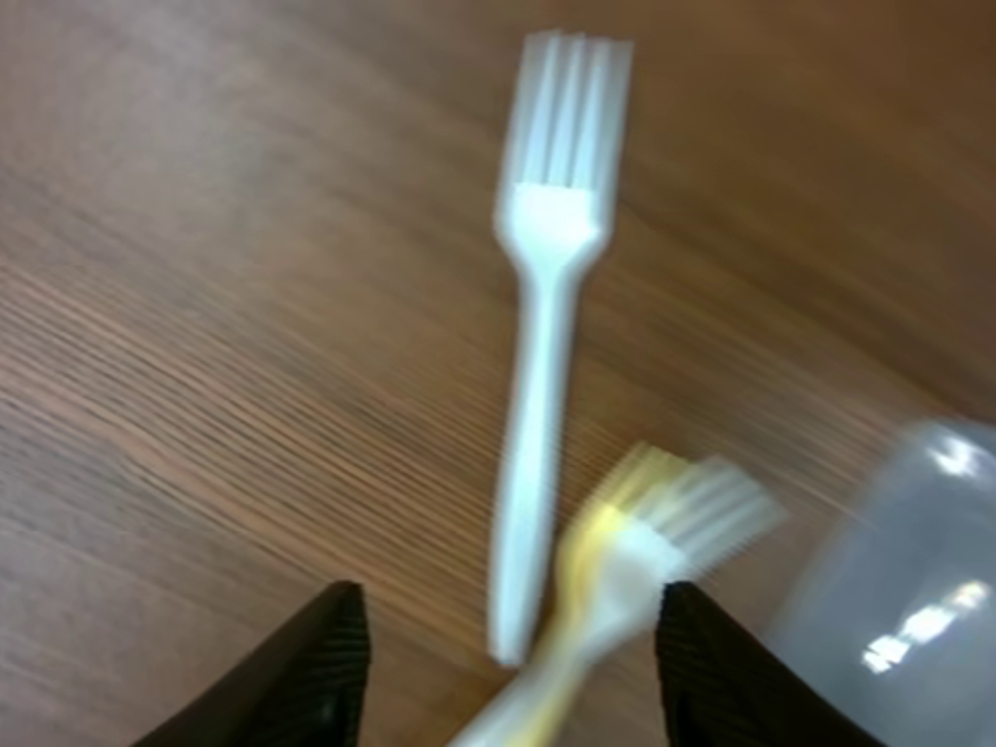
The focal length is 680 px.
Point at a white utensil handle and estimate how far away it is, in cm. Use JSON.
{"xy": [530, 457], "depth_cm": 19.8}
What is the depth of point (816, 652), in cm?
22.0
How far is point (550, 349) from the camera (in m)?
0.197
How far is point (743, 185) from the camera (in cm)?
19.8
